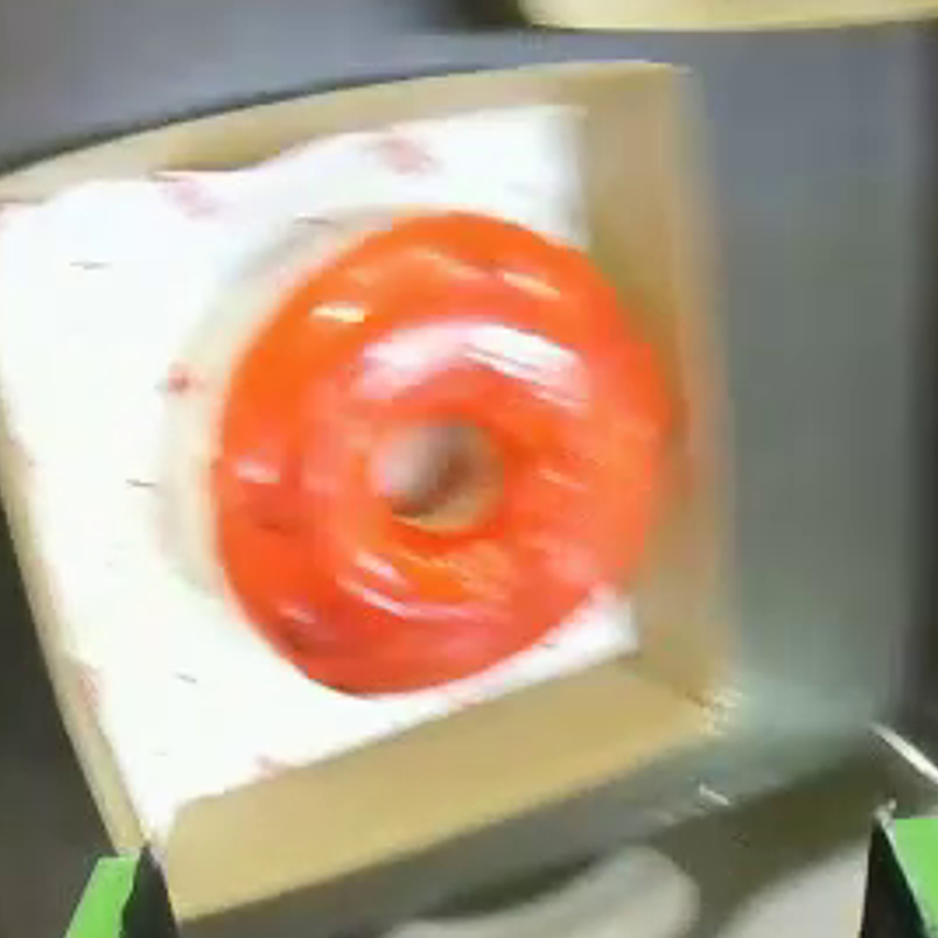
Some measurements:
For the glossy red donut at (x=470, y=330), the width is 89 millimeters.
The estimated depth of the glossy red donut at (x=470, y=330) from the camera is 224 millimeters.
